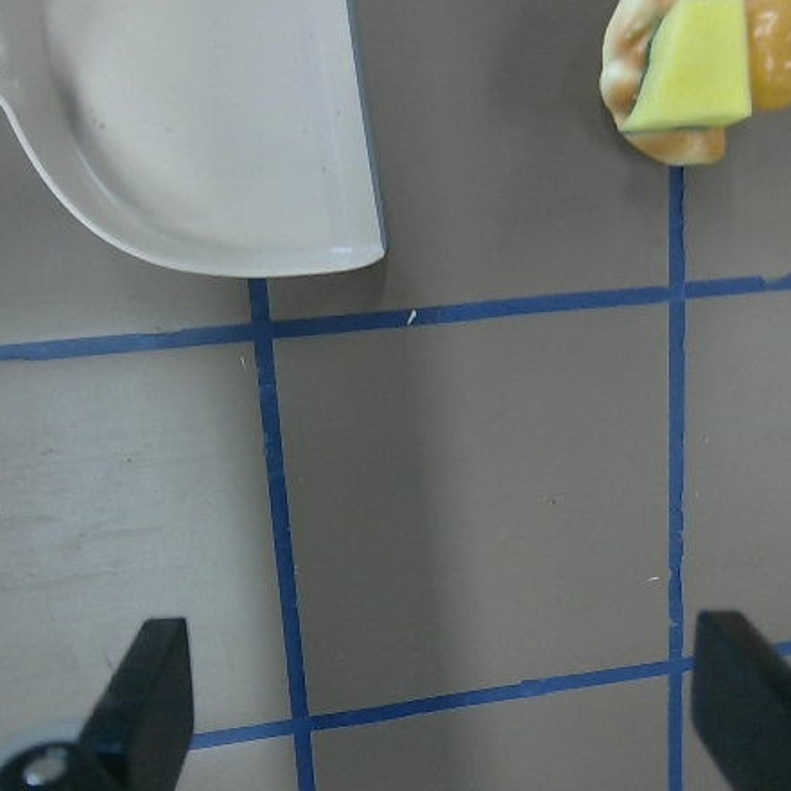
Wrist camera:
From the camera's view, if a tape measure were pulled out from the gripper to reach the cream dustpan at <189, 117>, which way would it extend, right or left?
left

Taking rightward in the camera view as positive, is the sideways position of the cream dustpan at <189, 117> minus that of the gripper negative or positive?
negative

